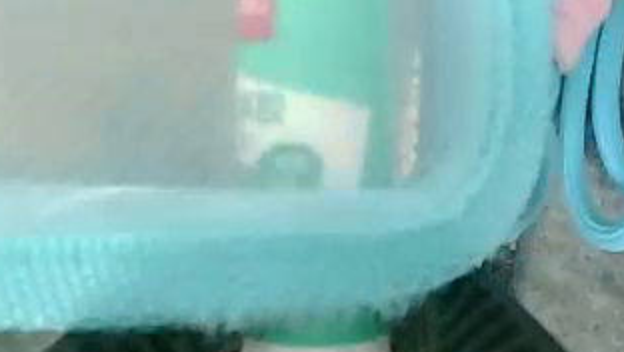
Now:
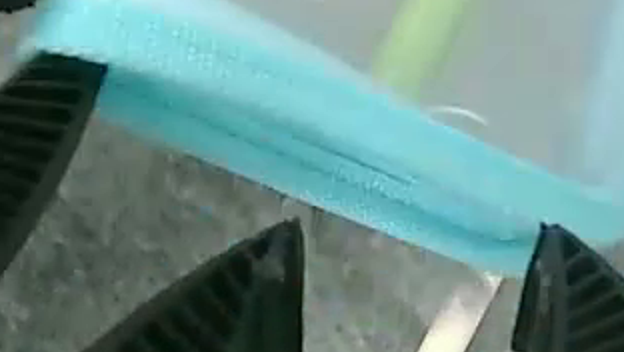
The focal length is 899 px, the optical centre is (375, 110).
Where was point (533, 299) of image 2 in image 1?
on the gripper
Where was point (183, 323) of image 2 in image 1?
on the gripper
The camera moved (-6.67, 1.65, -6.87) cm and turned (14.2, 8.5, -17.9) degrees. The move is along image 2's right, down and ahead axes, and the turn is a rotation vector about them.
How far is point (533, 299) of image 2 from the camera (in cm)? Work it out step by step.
In image 1: it moves with the camera, so can't triangulate
Depth by eye: about 12.3 cm
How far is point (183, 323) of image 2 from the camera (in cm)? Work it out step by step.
In image 1: it moves with the camera, so can't triangulate
Depth by eye: about 11.0 cm
